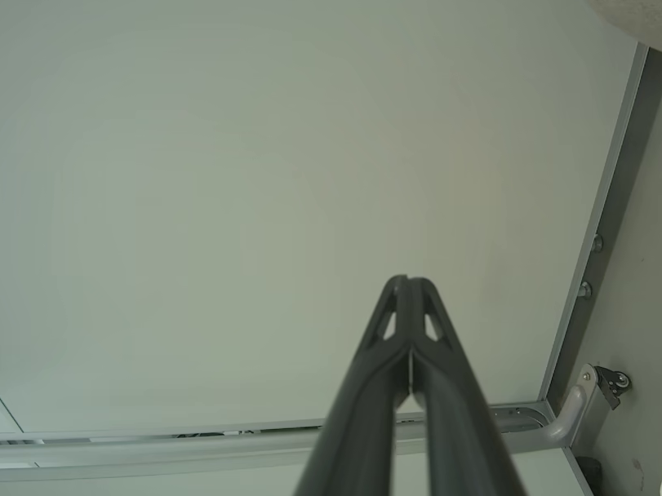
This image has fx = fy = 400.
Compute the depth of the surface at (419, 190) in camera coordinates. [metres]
0.655
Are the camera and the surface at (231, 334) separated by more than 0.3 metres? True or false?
true
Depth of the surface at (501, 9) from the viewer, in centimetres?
52.2
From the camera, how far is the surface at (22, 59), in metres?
0.595
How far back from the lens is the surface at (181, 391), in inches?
34.5
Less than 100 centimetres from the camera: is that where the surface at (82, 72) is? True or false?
true
